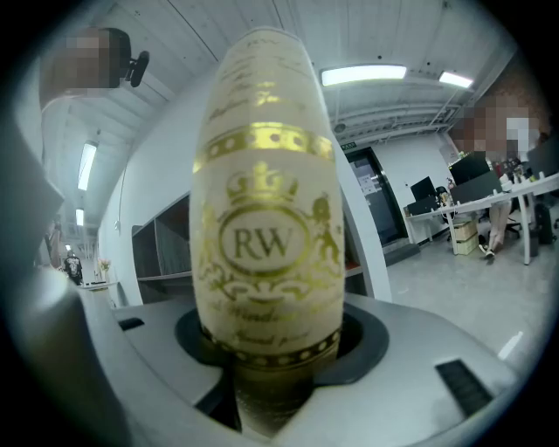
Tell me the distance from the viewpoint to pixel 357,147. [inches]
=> approx. 102.5 inches
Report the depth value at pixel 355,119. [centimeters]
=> approx. 191.3 centimeters
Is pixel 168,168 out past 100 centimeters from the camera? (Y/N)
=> N
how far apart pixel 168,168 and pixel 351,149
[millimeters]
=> approx. 3099 millimeters
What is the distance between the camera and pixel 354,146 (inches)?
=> approx. 91.7 inches
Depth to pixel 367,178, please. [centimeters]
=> approx. 284.2 centimeters
